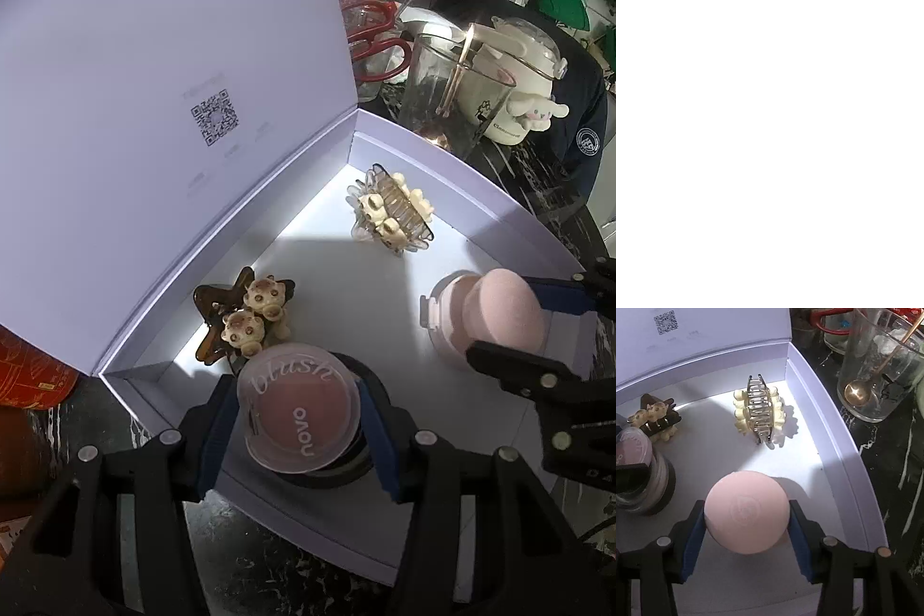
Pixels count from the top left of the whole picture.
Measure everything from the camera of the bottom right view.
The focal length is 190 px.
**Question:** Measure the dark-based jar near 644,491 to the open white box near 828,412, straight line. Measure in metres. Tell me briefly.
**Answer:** 0.160 m or so.

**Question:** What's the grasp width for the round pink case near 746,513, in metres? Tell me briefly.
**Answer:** I'd put it at 0.049 m.

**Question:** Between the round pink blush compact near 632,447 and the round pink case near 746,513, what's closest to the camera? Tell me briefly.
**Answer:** The round pink case is closest.

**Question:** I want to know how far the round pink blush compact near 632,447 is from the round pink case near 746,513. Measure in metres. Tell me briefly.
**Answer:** The distance is about 0.114 m.

